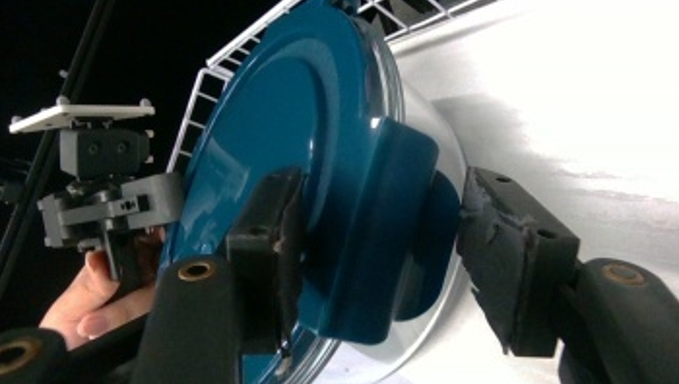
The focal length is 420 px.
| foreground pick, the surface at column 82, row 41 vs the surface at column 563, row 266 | The surface at column 563, row 266. |
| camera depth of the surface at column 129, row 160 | 28.9 cm. |
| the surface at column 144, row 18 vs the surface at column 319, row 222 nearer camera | The surface at column 319, row 222. |
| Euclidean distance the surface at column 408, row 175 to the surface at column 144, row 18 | 120.3 cm. |
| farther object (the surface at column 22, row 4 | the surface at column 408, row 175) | The surface at column 22, row 4. |
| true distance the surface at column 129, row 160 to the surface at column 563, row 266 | 28.8 cm. |
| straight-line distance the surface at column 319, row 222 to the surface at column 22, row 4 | 121.0 cm. |
